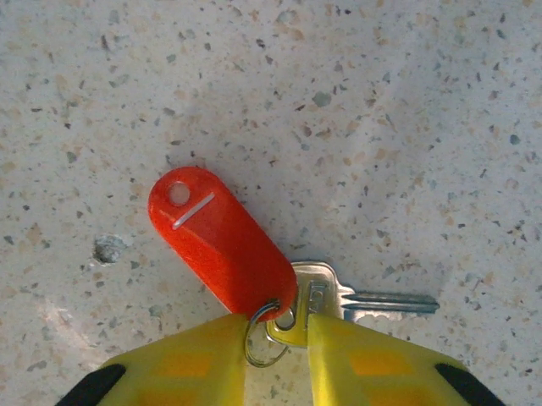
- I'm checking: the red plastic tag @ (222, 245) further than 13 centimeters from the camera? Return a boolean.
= false
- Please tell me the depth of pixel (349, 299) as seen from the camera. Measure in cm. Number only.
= 9.9
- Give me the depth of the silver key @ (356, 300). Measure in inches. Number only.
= 3.9
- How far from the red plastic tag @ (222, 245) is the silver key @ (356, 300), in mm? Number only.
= 44
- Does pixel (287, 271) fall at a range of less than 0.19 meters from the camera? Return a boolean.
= true
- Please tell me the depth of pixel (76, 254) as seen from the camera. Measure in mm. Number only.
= 87
